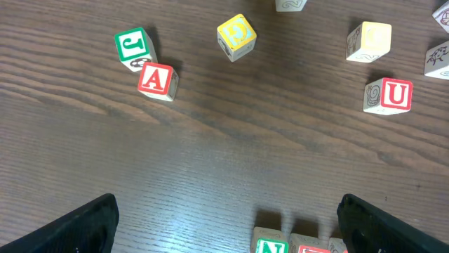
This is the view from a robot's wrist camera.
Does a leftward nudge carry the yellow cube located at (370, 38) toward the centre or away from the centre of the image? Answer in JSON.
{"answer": "toward the centre"}
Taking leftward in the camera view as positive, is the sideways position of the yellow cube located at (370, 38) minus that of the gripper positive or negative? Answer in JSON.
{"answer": "negative"}
